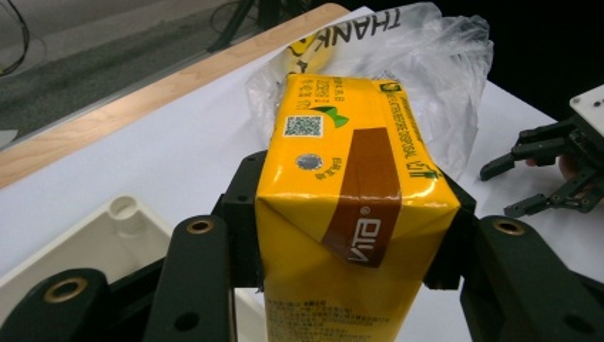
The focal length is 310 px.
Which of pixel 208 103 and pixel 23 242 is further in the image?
pixel 208 103

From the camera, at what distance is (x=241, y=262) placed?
0.082 meters

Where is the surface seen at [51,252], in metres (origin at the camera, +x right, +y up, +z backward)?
(-0.145, -0.047, -0.178)

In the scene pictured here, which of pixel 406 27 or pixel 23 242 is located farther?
pixel 406 27

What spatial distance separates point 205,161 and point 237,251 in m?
0.258

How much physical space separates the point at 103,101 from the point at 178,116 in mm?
1060

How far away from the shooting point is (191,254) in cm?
6.3

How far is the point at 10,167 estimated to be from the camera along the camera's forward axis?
0.300 metres

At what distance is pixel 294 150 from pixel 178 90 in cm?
37.1

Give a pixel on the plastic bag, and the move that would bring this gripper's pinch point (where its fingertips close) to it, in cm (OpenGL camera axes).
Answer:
(398, 43), offset (12.0, 17.4, -30.3)

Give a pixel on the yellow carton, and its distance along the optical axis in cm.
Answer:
[356, 214], 6.8 cm

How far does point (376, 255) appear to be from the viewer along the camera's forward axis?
0.245 ft

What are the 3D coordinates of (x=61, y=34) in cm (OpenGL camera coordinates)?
(-104.8, 59.6, -134.0)

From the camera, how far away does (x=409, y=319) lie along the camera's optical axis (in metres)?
0.274

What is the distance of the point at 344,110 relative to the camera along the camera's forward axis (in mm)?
92

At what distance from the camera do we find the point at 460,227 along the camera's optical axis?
7.4 cm

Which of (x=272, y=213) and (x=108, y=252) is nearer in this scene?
(x=272, y=213)

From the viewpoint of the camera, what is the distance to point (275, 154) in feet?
0.250
